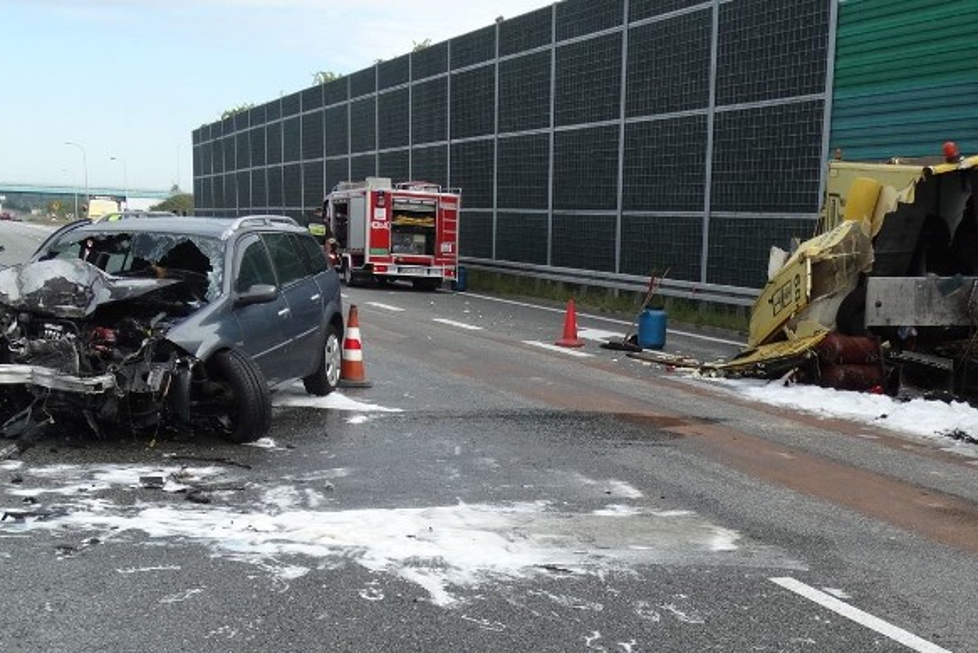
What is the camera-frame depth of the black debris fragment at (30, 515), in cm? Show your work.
Edges: (1, 516), (68, 514)
Real size across the line of sight: about 35.7 cm
Size in the image = sqrt((68 - 1)^2 + (516 - 514)^2) = 67 px
Focal length: about 1030 px
Depth = focal length * real size / size in the image = 1030 * 35.7 / 67 = 548.8 cm
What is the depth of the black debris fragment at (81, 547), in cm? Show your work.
Edges: (54, 551), (103, 542)
Real size across the line of sight: about 24.2 cm
Size in the image = sqrt((103 - 54)^2 + (551 - 542)^2) = 50 px
Depth = focal length * real size / size in the image = 1030 * 24.2 / 50 = 498.5 cm
